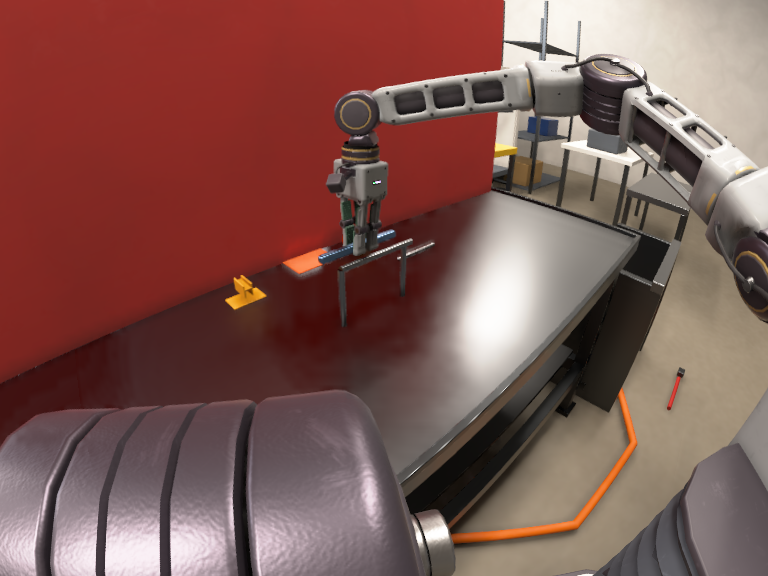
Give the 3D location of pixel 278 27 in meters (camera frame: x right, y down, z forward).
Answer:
(-0.228, -0.562, 0.707)

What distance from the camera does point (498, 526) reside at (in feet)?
3.72

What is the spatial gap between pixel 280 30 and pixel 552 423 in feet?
5.52

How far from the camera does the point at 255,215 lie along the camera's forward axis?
2.850 ft

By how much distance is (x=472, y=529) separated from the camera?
1131 mm

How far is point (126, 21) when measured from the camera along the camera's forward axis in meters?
0.49

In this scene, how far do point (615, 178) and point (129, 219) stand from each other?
6402 mm

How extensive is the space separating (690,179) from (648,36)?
19.919ft

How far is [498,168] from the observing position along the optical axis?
4.28 meters

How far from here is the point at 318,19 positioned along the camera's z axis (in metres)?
0.76

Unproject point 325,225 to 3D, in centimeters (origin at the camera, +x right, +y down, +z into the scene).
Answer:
(-15.4, -16.5, 102.8)

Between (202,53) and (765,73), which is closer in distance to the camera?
(202,53)

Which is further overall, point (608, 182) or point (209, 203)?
point (608, 182)

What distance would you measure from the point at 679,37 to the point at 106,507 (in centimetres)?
654.9

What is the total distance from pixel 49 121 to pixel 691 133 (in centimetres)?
97.7

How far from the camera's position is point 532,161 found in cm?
420.2

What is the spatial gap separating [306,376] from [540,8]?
6.91 metres

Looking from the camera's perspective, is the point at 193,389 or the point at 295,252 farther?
the point at 295,252

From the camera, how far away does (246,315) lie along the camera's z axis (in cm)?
77.6

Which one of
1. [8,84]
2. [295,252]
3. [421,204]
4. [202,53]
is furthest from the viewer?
[421,204]

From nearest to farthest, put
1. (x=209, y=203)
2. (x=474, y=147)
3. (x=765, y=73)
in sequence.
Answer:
1. (x=209, y=203)
2. (x=474, y=147)
3. (x=765, y=73)

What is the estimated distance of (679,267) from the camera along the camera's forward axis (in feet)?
9.33

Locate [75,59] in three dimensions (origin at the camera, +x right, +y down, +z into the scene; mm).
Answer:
(-536, -397, 459)
